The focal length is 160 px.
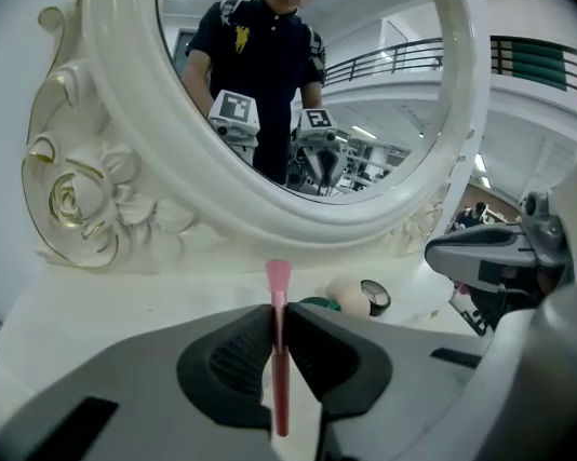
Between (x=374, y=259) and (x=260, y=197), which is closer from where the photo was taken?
(x=260, y=197)

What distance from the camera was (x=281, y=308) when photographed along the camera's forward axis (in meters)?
0.114

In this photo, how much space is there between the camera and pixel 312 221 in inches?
6.47

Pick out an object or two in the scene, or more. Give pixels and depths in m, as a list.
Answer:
- beige egg-shaped sponge (348, 296): 0.166 m
- pink stick (279, 366): 0.097 m

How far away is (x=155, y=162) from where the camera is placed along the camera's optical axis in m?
0.085

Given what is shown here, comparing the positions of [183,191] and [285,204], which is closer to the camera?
[183,191]

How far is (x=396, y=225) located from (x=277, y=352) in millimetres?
238

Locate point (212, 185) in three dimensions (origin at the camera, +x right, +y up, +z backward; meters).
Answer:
(-0.055, 0.033, -0.109)

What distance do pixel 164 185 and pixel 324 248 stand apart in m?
0.179

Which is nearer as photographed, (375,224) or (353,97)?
(375,224)

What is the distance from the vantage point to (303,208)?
15.7 cm

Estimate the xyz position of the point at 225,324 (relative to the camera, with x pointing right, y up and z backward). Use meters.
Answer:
(-0.031, -0.047, -0.072)

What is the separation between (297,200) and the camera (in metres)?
0.161

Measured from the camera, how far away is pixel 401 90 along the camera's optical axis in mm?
2126

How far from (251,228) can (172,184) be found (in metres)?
0.074

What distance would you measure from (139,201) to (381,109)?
4415mm

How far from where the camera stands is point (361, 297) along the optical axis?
168 millimetres

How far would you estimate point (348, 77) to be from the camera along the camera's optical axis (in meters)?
2.861
